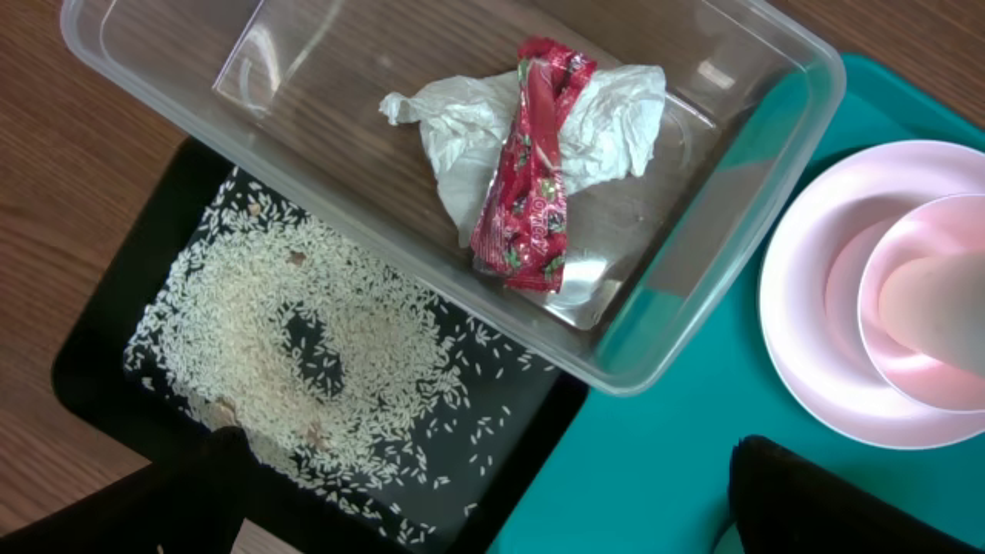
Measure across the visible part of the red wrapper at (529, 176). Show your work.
True span ≈ 13.3 cm
Endpoints: (512, 287), (550, 41)
Span in pixels = sqrt((550 - 512)^2 + (287 - 41)^2) = 249 px
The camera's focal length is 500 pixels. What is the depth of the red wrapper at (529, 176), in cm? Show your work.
Depth = focal length * true span / span in pixels = 500 * 13.3 / 249 = 26.7 cm
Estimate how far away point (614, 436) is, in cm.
32.3
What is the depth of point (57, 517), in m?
0.060
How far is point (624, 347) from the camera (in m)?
0.270
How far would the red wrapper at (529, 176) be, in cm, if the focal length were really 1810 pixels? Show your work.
Depth = focal length * true span / span in pixels = 1810 * 13.3 / 249 = 96.7 cm
